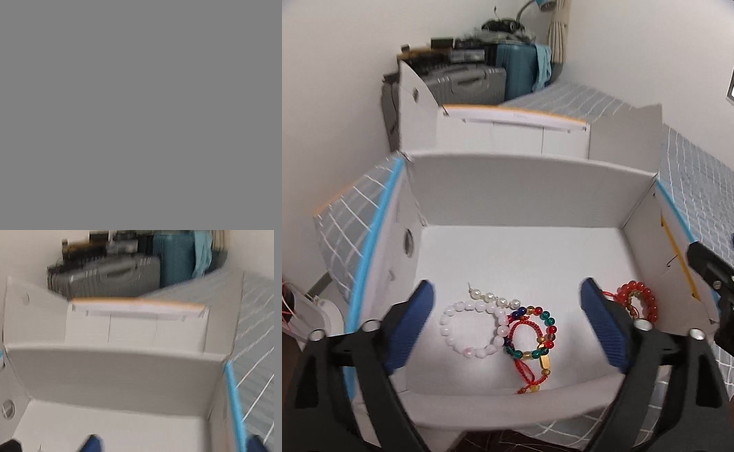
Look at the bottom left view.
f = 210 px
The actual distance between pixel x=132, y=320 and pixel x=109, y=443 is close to 29.2 cm.
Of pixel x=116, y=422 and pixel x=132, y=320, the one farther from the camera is pixel x=132, y=320.
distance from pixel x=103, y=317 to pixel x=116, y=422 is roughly 27.3 cm
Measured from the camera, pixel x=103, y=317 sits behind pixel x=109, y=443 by 22.9 cm.
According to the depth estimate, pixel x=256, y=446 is 7.9 cm from the camera.
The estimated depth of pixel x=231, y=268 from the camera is 112.9 cm.
